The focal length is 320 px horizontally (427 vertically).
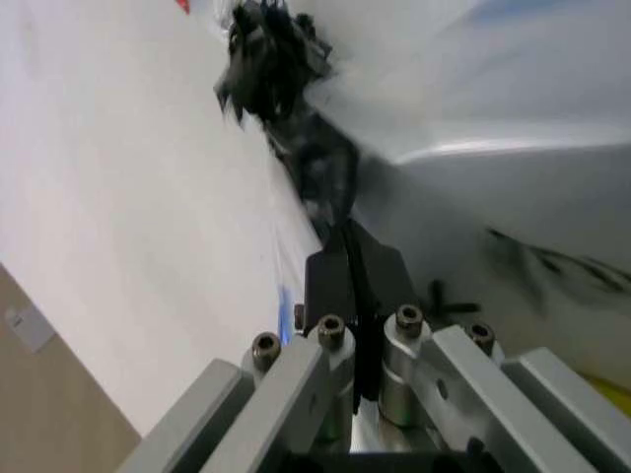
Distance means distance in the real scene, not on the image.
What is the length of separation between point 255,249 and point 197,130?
9.7cm

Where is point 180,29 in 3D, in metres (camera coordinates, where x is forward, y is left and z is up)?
(0.255, 0.105, 0.126)

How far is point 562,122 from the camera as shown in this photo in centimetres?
13.0

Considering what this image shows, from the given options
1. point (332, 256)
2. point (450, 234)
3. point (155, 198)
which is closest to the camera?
point (332, 256)

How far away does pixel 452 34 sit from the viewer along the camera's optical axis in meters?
0.166

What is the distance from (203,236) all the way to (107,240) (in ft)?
0.693

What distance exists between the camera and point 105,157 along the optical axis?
14.90 inches

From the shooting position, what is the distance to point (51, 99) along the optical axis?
388 millimetres

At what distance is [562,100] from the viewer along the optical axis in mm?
133

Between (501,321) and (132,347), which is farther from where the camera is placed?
(132,347)

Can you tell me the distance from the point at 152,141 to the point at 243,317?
0.553 ft

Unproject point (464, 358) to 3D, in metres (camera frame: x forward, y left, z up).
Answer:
(0.073, -0.035, -0.020)

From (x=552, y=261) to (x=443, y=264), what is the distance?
49mm

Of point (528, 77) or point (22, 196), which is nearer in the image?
point (528, 77)

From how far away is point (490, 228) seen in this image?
0.158 metres

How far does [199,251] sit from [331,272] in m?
0.277

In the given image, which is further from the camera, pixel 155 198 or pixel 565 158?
pixel 155 198

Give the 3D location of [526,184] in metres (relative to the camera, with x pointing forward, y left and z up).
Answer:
(0.140, -0.095, 0.018)

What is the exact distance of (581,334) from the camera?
5.81 inches

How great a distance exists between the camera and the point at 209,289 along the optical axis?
37.4 cm

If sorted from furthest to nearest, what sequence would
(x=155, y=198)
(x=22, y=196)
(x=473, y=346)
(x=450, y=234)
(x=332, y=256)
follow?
(x=22, y=196) > (x=155, y=198) > (x=450, y=234) > (x=332, y=256) > (x=473, y=346)

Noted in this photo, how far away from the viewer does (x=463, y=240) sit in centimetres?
16.8

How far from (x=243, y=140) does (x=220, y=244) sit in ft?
0.330
